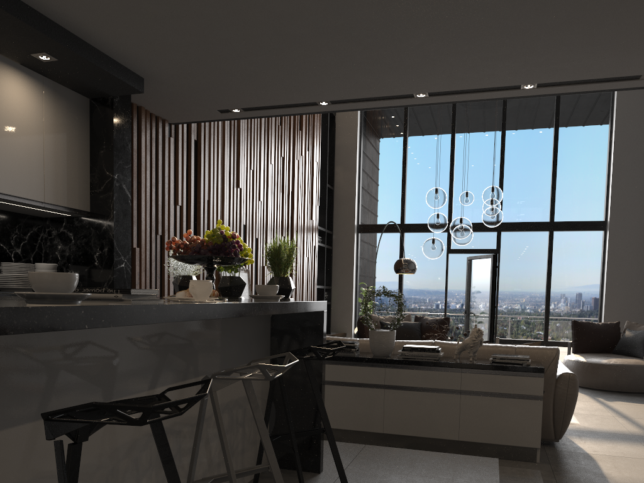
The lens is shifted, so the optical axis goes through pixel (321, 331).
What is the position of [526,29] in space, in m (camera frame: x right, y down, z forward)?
(1.11, -1.64, 2.99)

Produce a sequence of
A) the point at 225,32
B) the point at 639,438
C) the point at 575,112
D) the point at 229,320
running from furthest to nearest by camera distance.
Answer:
the point at 575,112 > the point at 639,438 > the point at 225,32 > the point at 229,320

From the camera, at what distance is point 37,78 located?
3.49m

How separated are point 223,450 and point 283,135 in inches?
253

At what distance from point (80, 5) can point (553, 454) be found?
13.9 feet

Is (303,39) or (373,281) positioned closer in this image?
(303,39)

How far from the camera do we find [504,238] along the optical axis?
9.77 m

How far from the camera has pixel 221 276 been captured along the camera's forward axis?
5725 millimetres

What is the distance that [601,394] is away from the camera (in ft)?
23.0

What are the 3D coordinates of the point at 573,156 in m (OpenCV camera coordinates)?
(4.29, -2.96, 9.37)

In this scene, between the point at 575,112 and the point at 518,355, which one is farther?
the point at 575,112

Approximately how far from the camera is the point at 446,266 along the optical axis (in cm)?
999

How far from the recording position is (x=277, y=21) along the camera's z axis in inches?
117

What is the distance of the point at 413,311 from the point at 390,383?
6208 millimetres

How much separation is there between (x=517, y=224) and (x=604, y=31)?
22.5ft

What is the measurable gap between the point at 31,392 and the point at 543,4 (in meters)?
2.88

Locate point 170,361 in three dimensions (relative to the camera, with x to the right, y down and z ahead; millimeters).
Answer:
(-557, 113, 2027)

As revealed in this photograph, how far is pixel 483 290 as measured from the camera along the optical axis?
10164mm

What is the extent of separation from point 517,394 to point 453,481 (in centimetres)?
142

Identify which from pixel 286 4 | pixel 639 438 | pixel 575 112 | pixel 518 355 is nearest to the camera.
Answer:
pixel 286 4

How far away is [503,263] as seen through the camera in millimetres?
9795

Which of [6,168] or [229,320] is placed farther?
[6,168]

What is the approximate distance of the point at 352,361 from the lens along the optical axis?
171 inches
